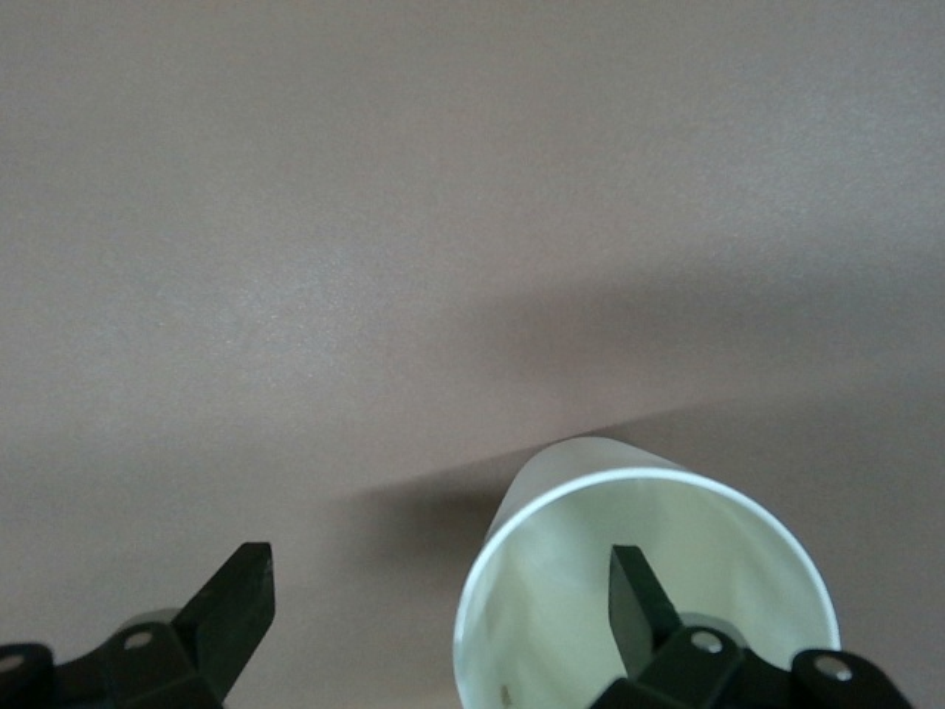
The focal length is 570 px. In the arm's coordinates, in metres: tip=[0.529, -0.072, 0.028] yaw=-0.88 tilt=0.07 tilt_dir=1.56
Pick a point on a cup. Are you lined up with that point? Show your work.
Cup: pixel (533, 641)
Going straight down, the gripper lands at: (453, 535)
Error right in the image ≈ 0.026 m
Error up in the image ≈ -0.022 m
Image right, in the arm's axes = (cos(yaw), sin(yaw)) = (cos(-0.88), sin(-0.88)) = (0.637, -0.771)
Image up, in the arm's axes = (-sin(yaw), cos(yaw)) = (0.771, 0.637)
Move = error right * image right + error up * image up = 0.026 * (0.637, -0.771) + (-0.022) * (0.771, 0.637) = (0.000, -0.034) m
New position = tip + move = (0.529, -0.072) + (0.000, -0.034) = (0.529, -0.106) m
Length of the move = sqrt(0.000^2 + (-0.034)^2) = 0.034 m
Lined up (within 0.02 m)? 0.034 >= 0.02, so no
